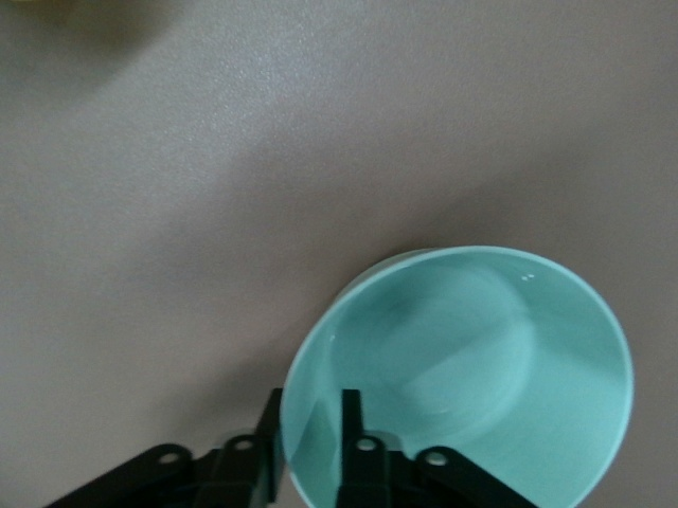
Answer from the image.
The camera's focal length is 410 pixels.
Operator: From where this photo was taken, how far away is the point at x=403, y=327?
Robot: Roughly 0.163 metres from the viewpoint.
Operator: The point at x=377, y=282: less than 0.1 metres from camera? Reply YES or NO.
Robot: NO
